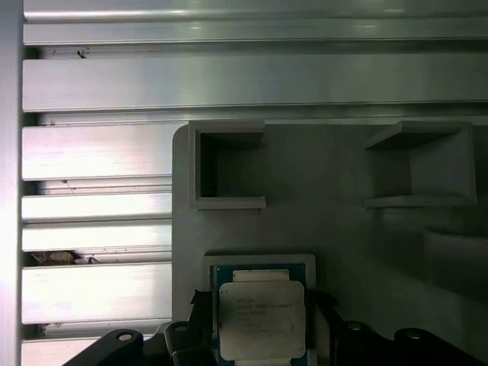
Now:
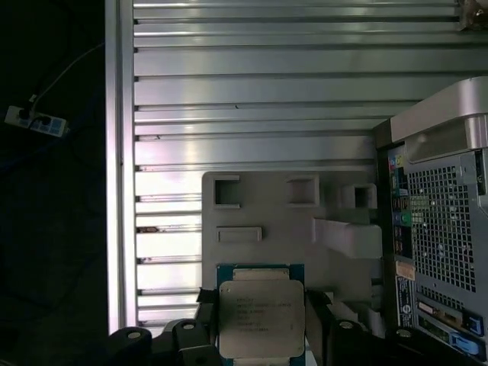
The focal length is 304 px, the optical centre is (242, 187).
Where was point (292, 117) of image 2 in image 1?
[368, 13]
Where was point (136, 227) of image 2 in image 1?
[22, 252]
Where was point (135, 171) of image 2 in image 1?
[23, 127]
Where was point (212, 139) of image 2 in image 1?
[197, 57]
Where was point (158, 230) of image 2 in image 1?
[77, 258]
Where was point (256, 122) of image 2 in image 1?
[292, 22]
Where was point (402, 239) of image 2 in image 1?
out of view
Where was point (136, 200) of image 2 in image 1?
[24, 192]
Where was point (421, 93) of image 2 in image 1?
out of view
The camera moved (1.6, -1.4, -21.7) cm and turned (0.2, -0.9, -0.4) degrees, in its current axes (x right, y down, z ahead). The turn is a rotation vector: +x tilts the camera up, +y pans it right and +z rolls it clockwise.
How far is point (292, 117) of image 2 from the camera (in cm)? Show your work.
Match in image 1: (368, 13)
Lens distortion: small
Without the rotation = (368, 13) rotated by (-0.2, 0.9, 0.4) degrees = (375, 14)
Shift in y = 14 - 117 = -103 px
Pixels from centre = 14 - 187 = -173 px
Depth = (focal length * move down - pixels from centre * move ahead) / shift = (304 * (-1.4) - (-173) * (-21.7)) / (-103) = (-425.6 - 3754.1) / (-103) = -4179.7 / (-103) = 40.6 cm
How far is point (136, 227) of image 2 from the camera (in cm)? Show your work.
Match in image 1: (22, 252)
Lens distortion: small
Without the rotation = (22, 252) rotated by (-0.2, 0.9, 0.4) degrees = (29, 251)
Shift in x = 29 - 136 = -107 px
Pixels from centre = 29 - 242 = -213 px
Depth = (focal length * move right - pixels from centre * move ahead) / shift = (304 * 1.6 - (-213) * (-21.7)) / (-107) = (486.4 - 4622.1) / (-107) = -4135.7 / (-107) = 38.7 cm
